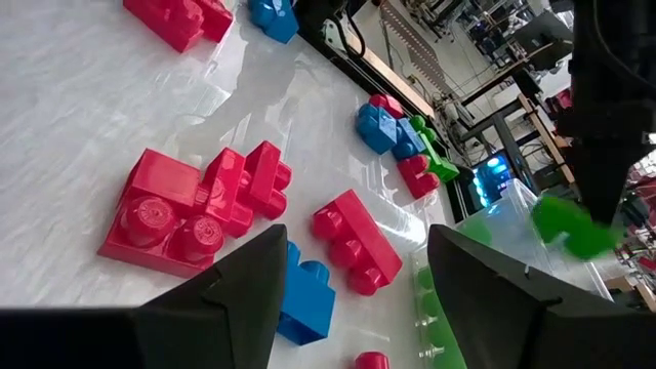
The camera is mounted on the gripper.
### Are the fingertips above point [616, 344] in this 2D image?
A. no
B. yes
B. yes

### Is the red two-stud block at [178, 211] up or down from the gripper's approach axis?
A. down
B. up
A. down

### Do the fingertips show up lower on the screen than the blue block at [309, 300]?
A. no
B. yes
A. no

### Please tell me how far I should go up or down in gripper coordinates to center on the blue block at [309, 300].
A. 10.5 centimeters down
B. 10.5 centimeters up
A. 10.5 centimeters down

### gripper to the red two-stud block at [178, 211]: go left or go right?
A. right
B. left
B. left

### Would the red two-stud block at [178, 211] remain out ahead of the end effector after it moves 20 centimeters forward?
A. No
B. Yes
A. No

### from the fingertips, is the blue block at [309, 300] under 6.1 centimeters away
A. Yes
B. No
B. No

